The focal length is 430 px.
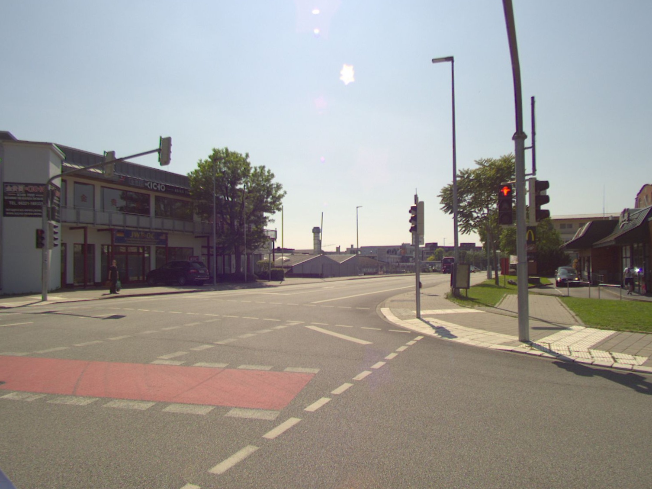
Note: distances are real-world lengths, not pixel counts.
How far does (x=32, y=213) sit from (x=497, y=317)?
2310cm

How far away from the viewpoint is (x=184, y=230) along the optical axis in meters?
34.7

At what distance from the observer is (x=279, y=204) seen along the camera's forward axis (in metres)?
38.4

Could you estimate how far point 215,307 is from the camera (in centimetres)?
1414

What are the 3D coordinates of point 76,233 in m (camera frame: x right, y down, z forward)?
(-16.34, -0.68, 28.19)

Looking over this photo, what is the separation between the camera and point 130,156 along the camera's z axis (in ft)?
53.7

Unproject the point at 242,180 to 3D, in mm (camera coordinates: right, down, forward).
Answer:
(-7554, -5680, 39325)

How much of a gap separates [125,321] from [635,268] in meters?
28.1

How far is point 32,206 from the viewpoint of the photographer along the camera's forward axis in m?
22.5

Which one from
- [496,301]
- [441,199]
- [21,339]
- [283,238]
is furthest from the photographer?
[283,238]

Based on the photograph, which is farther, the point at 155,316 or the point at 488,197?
the point at 488,197

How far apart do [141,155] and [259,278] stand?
25.1 m

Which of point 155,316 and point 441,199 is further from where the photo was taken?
point 441,199

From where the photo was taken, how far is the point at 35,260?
22506 mm

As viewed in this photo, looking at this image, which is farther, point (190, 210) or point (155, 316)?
point (190, 210)

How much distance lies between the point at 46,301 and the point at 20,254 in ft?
18.5

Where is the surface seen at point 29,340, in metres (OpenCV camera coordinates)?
(-5.49, 1.73, 7.96)

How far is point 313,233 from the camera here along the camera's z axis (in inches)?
2917

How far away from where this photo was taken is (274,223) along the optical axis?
38383mm

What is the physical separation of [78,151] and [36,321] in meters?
21.4

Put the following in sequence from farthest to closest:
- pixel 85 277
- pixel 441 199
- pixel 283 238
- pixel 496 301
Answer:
pixel 283 238, pixel 441 199, pixel 85 277, pixel 496 301

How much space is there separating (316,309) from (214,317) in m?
3.57

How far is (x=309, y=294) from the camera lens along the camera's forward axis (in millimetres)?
20922
